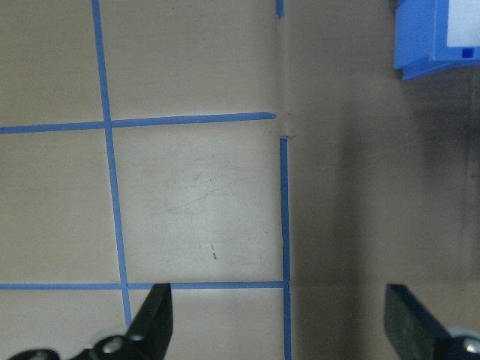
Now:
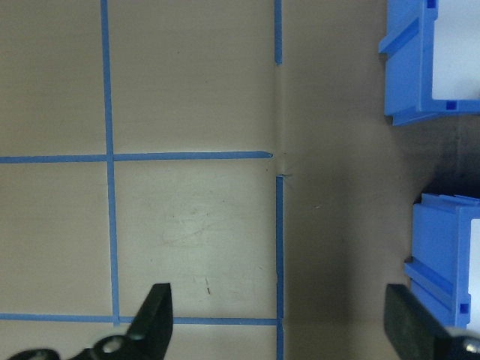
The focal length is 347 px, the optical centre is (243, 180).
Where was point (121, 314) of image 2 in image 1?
[129, 281]
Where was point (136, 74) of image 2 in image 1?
[128, 34]
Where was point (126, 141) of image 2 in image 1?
[123, 106]
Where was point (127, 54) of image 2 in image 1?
[118, 12]
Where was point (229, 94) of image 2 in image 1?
[228, 51]
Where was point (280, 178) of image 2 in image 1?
[284, 140]
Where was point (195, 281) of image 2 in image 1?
[201, 247]
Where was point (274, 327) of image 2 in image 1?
[281, 289]
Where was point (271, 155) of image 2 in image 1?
[274, 116]
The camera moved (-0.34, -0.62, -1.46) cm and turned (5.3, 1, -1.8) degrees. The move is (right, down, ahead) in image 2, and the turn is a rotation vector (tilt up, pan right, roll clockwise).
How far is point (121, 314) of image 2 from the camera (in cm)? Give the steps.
Same point in image 1: (129, 281)
Lens distortion: small
Corrected for the turn = (129, 281) rotated by (-5.3, -1, 1.8) degrees = (115, 314)
Parallax in x = 115 - 121 = -6 px, too small to triangulate
Depth ≈ 51.0 cm
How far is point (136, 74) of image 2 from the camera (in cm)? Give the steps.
Same point in image 1: (128, 34)
Lens distortion: small
Corrected for the turn = (128, 34) rotated by (-5.3, -1, 1.8) degrees = (129, 66)
Parallax in y = 66 - 74 = -8 px, too small to triangulate
Depth ≈ 48.9 cm
